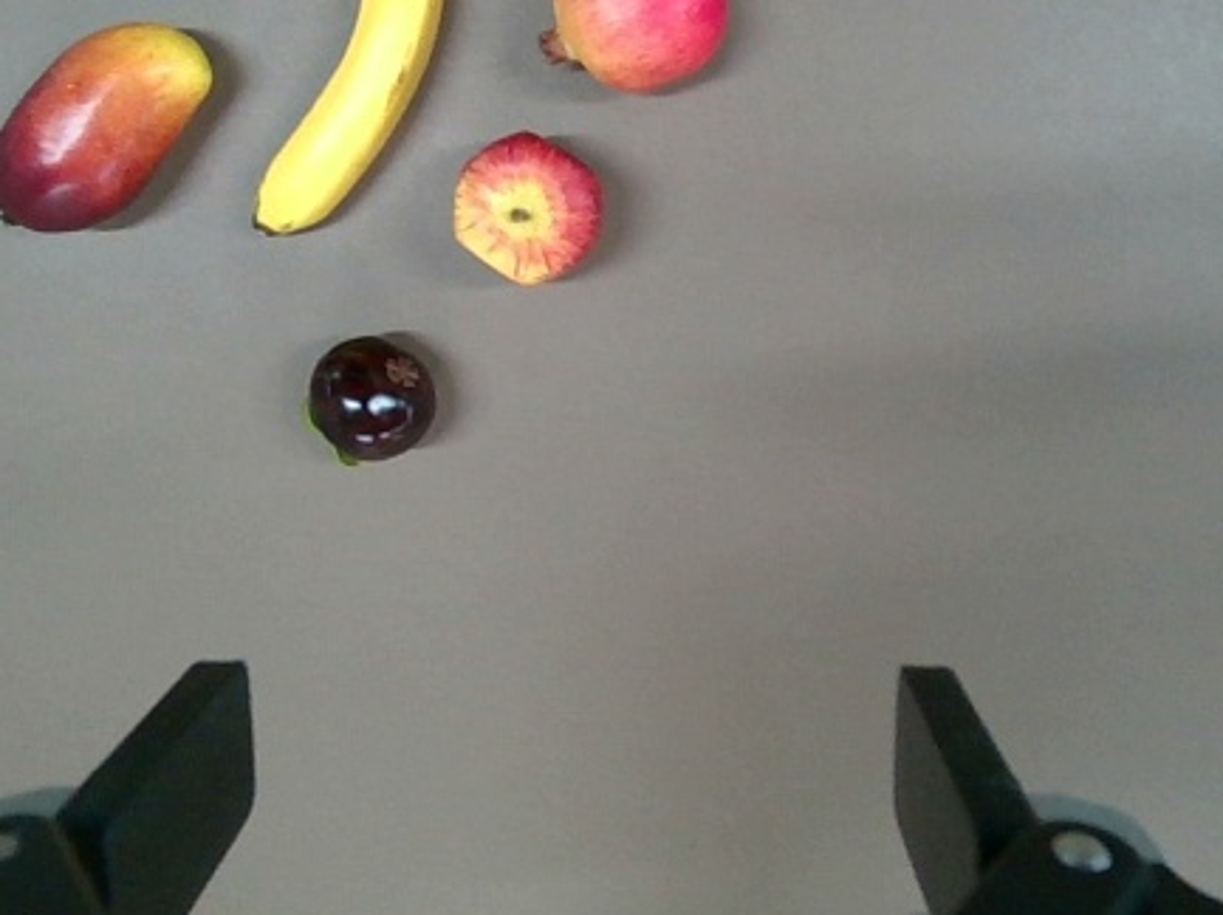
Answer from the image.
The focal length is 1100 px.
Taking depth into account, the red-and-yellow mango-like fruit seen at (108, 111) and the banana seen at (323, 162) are 3.9 inches apart.
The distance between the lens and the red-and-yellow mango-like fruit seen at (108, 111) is 19.7 inches.
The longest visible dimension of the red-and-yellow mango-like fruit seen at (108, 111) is 4.6 inches.
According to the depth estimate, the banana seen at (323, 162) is 20.2 inches from the camera.
